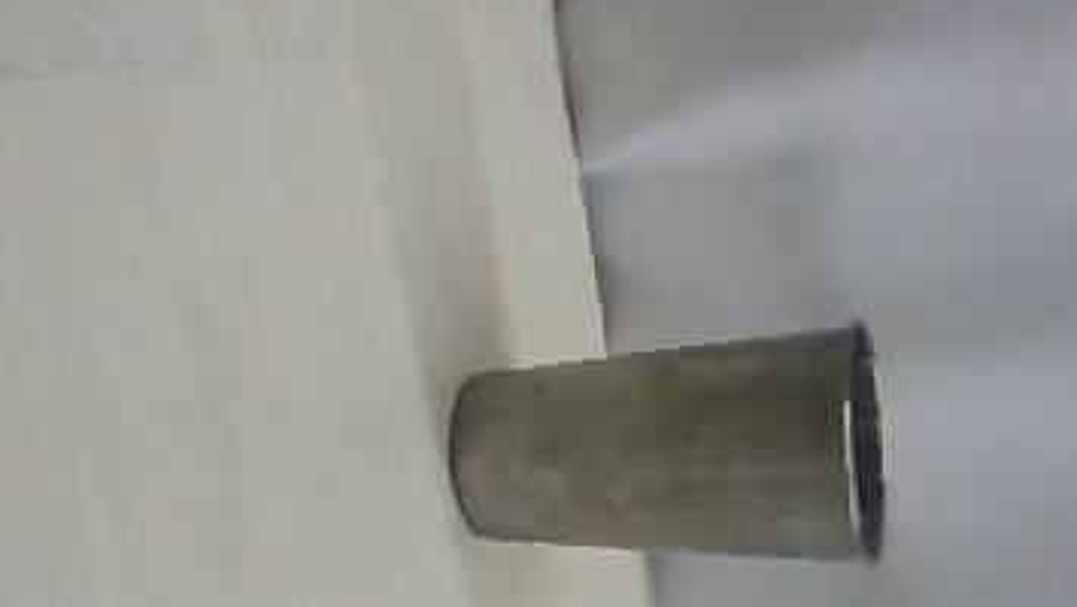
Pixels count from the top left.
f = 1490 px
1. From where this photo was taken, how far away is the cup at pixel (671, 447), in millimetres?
506 mm
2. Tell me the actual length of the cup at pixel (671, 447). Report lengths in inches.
6.4 in
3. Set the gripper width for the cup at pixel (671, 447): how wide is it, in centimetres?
7.2 cm
